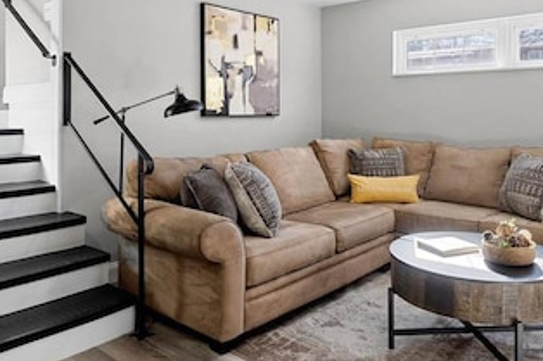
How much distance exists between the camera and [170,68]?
3.99 m

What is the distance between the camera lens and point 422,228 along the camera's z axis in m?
3.95

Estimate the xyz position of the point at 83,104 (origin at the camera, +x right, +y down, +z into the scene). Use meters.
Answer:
(-1.31, -0.54, 3.48)

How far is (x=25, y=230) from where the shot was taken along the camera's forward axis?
3.01 m

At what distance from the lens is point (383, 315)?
3196 millimetres

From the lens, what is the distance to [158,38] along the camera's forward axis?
386 cm

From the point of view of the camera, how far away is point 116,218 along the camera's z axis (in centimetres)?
315

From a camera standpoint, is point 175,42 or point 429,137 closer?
point 175,42

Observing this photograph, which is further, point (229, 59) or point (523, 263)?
point (229, 59)

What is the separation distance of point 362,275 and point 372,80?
2283 mm

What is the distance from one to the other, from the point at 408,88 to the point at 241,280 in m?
3.03

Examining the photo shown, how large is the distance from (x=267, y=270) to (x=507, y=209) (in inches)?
81.6

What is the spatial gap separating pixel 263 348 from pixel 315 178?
71.8 inches

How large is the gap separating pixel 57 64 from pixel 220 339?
205 centimetres

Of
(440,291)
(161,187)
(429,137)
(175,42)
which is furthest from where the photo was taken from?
(429,137)

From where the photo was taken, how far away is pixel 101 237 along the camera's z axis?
362 cm

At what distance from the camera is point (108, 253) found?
11.1ft

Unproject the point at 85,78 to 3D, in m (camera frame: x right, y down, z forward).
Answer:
(-1.20, -0.67, 3.21)

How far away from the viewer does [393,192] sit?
4.28 meters

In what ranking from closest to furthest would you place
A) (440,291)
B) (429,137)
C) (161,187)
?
(440,291)
(161,187)
(429,137)

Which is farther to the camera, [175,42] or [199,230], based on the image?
[175,42]

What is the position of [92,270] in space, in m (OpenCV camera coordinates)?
(-1.07, 0.52, 3.09)

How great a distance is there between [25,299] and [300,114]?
11.0 ft
